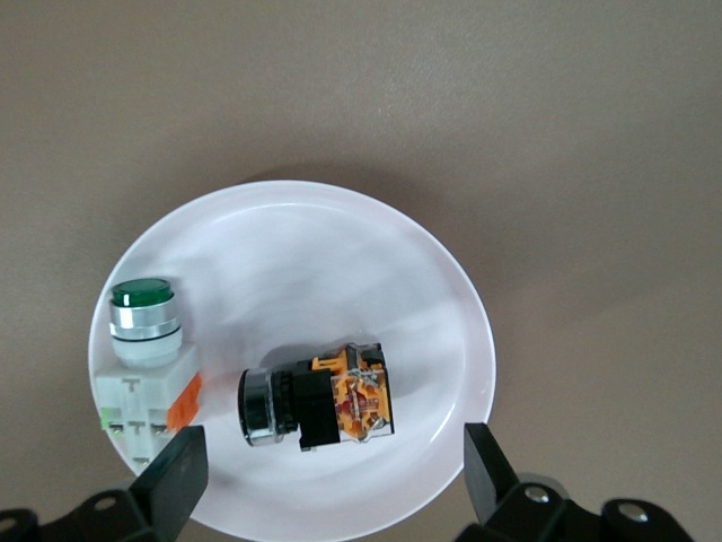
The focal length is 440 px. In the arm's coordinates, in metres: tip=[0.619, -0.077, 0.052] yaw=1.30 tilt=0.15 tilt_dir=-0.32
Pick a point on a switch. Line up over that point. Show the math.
Switch: pixel (316, 407)
Spot straight below the gripper: (338, 389)
Error right in the image ≈ -0.010 m
Error up in the image ≈ -0.008 m
Image right, in the arm's axes = (cos(yaw), sin(yaw)) = (cos(1.30), sin(1.30)) = (0.267, 0.964)
Image up, in the arm's axes = (-sin(yaw), cos(yaw)) = (-0.964, 0.267)
Move = error right × image right + error up × image up = -0.010 × (0.267, 0.964) + (-0.008) × (-0.964, 0.267) = (0.005, -0.012) m
Goal = tip + move = (0.619, -0.077) + (0.005, -0.012) = (0.624, -0.089) m
Distance to move = √(0.005² + (-0.012)²) = 0.013 m
Already lined up (within 0.02 m)? 0.013 < 0.02, so yes
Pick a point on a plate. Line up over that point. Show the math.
Plate: pixel (292, 260)
Spot straight below the gripper: (338, 389)
Error right in the image ≈ -0.021 m
Error up in the image ≈ 0.053 m
Image right, in the arm's axes = (cos(yaw), sin(yaw)) = (cos(1.30), sin(1.30)) = (0.267, 0.964)
Image up, in the arm's axes = (-sin(yaw), cos(yaw)) = (-0.964, 0.267)
Move = error right × image right + error up × image up = -0.021 × (0.267, 0.964) + 0.053 × (-0.964, 0.267) = (-0.057, -0.006) m
Goal = tip + move = (0.619, -0.077) + (-0.057, -0.006) = (0.562, -0.083) m
Distance to move = √((-0.057)² + (-0.006)²) = 0.057 m
Already lined up (within 0.02 m)? 0.057 ≥ 0.02, so no
